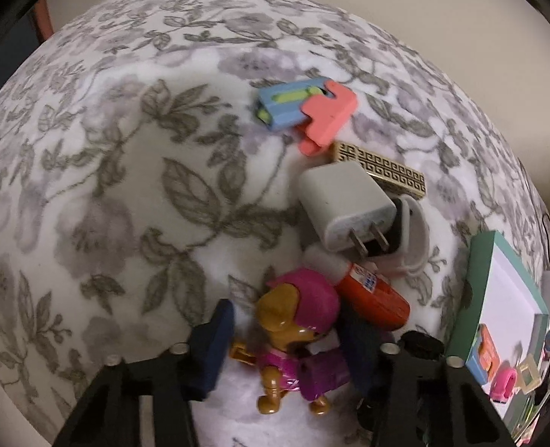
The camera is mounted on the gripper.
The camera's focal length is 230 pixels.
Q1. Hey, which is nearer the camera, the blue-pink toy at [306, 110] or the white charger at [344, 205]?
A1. The white charger

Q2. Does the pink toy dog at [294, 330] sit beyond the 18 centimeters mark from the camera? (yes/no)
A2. No

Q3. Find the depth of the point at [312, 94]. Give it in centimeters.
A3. Approx. 15.2 centimeters

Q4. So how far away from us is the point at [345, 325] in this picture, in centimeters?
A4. Approx. 9.1 centimeters

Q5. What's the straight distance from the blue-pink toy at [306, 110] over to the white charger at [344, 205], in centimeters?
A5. Approx. 7.8 centimeters

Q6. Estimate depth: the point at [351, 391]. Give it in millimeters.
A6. Approx. 116 millimeters

